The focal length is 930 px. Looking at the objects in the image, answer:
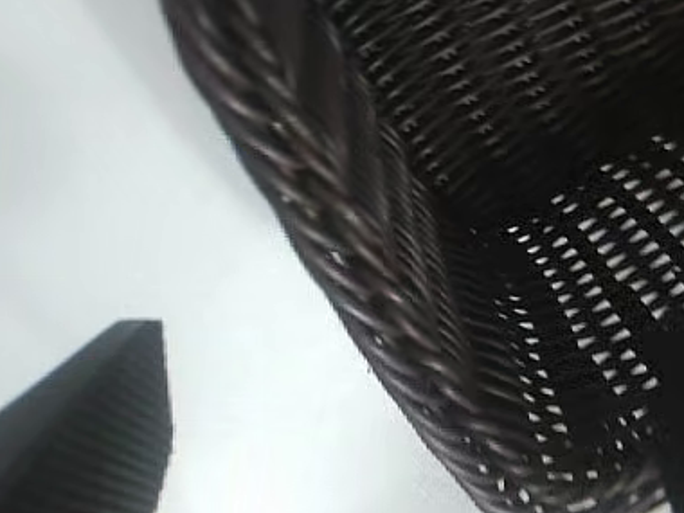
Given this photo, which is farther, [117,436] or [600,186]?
[600,186]

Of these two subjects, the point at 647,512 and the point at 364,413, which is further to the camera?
the point at 364,413

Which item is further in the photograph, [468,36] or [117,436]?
[468,36]

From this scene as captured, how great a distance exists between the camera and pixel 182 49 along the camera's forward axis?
16.3cm

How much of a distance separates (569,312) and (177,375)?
5.44 inches

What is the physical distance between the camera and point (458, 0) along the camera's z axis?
27.5 cm

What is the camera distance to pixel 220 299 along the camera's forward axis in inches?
12.66

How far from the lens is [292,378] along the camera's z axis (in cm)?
34.3

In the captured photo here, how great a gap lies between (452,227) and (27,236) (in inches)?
5.18

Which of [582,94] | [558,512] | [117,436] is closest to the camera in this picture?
[117,436]

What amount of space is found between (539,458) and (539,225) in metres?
0.095

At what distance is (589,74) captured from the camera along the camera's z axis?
0.295m

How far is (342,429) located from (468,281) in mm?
107

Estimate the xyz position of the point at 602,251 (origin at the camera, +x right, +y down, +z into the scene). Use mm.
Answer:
(83, -1, 292)

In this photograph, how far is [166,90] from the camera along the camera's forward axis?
11.18 inches

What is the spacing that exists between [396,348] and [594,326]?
0.097 meters

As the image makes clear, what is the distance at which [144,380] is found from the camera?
11.5 centimetres

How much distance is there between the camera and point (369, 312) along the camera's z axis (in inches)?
7.55

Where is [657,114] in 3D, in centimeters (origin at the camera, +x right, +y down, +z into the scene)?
(10.8, -4.8, 30.7)

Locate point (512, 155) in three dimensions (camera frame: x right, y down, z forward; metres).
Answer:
(0.056, -0.033, 0.301)

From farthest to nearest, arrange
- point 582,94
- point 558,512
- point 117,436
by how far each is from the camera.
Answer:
point 582,94 > point 558,512 > point 117,436

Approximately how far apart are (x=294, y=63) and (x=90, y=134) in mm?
118

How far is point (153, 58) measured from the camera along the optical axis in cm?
27.9
